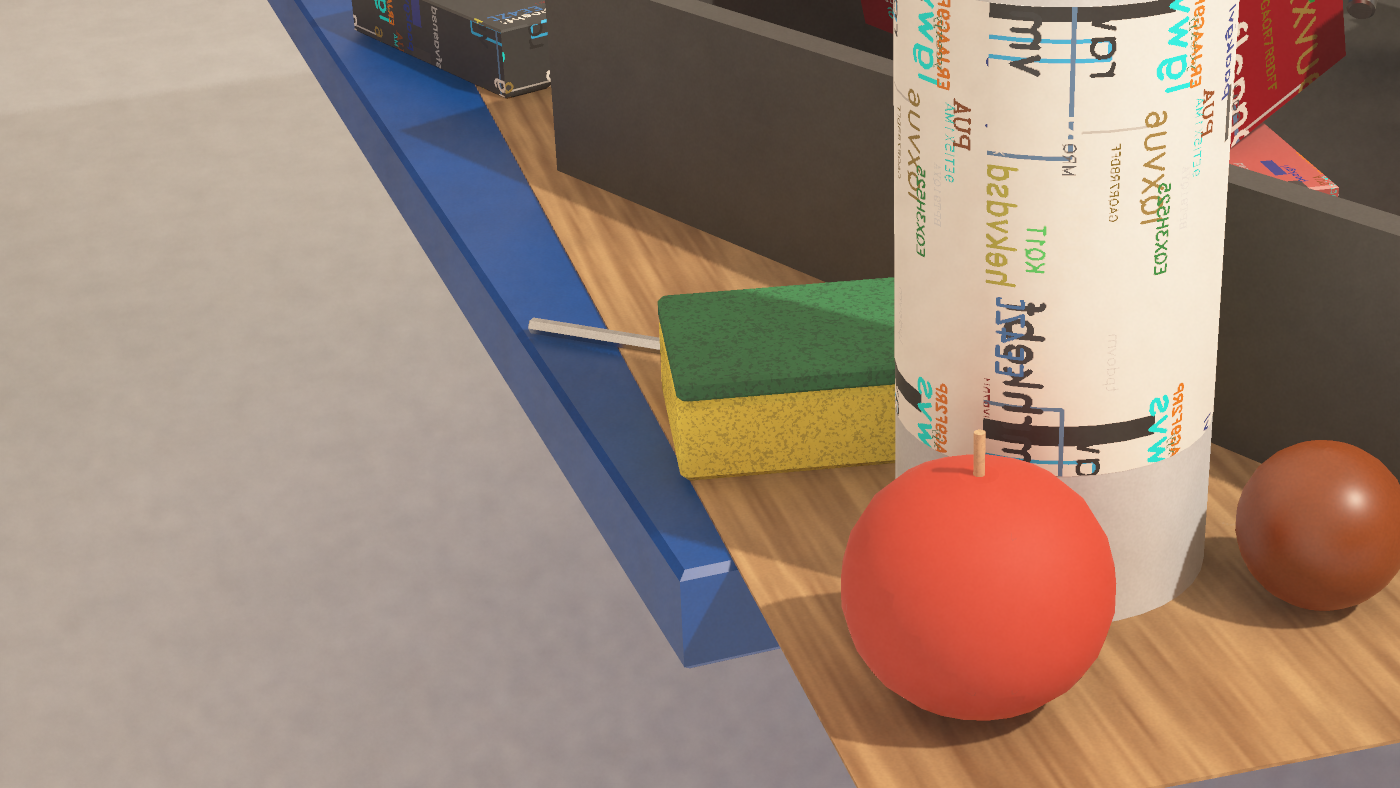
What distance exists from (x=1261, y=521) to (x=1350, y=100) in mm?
372

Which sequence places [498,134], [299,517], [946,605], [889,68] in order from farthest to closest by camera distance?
[299,517], [498,134], [889,68], [946,605]

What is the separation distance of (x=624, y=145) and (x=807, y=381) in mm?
214

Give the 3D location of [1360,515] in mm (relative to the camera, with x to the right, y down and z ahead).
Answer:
(149, 27, 525)

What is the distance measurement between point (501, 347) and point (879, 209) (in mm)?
130

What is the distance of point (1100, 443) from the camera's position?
0.526 metres

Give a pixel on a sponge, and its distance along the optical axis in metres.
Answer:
[780, 377], 0.607 metres

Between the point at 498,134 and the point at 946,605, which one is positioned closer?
the point at 946,605

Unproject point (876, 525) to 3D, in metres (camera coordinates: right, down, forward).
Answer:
(0.038, 0.028, 0.499)

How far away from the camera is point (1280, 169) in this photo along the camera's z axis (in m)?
0.726

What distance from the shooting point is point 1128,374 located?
52.0 cm

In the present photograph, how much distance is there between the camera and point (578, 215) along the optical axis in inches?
31.33

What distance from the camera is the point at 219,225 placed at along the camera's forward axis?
2.524m

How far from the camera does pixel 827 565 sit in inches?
22.69

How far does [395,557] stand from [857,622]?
1.384m

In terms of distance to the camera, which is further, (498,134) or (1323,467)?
(498,134)

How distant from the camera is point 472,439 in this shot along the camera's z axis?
2.037 metres

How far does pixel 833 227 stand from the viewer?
72.4cm
